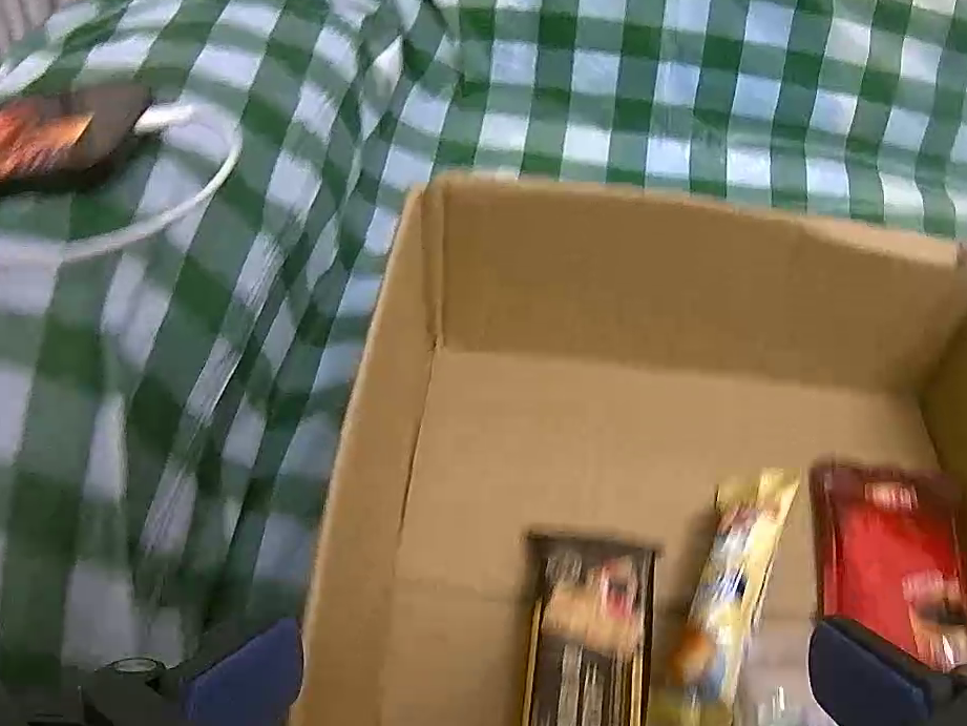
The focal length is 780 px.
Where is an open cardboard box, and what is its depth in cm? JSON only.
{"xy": [688, 275], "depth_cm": 35.2}
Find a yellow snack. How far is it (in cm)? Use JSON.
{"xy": [730, 590], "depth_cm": 29.6}
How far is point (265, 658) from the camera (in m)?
0.12
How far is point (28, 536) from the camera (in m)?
0.20
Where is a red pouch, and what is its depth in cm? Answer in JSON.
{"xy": [898, 569], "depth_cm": 32.3}
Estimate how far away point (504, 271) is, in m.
0.35
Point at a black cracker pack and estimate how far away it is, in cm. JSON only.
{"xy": [588, 664], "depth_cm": 27.9}
